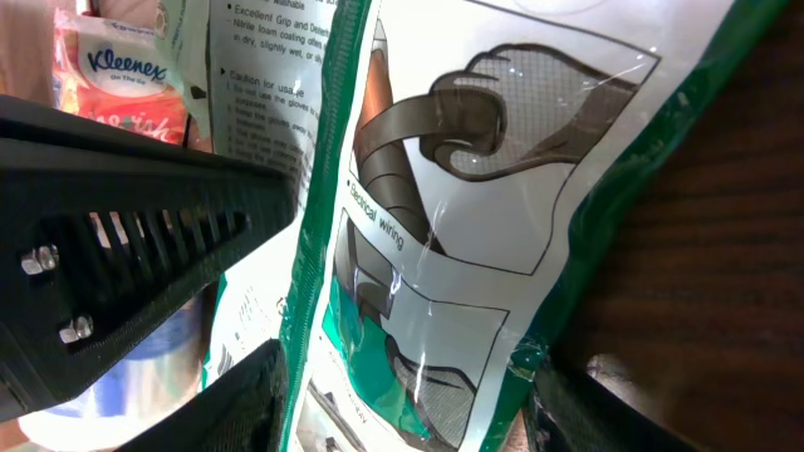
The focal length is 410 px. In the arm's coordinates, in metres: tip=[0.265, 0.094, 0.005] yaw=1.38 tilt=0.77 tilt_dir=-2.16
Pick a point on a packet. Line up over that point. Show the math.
Packet: pixel (113, 89)
Going straight down, the gripper lands at: (409, 367)
Offset right in the picture ≈ -0.154 m
Offset up in the picture ≈ 0.078 m
Picture right, in the arm's axes = (cos(yaw), sin(yaw)) = (cos(1.38), sin(1.38)) = (0.190, 0.982)
Picture up, in the arm's axes = (-sin(yaw), cos(yaw)) = (-0.982, 0.190)
Move = offset right × picture right + offset up × picture up = -0.154 × (0.190, 0.982) + 0.078 × (-0.982, 0.190) = (-0.106, -0.136) m
Target = tip + move = (0.265, 0.094) + (-0.106, -0.136) = (0.159, -0.042) m
Distance to move = √((-0.106)² + (-0.136)²) = 0.172 m
Lined up to begin with (within 0.02 m)? 0.172 ≥ 0.02, so no
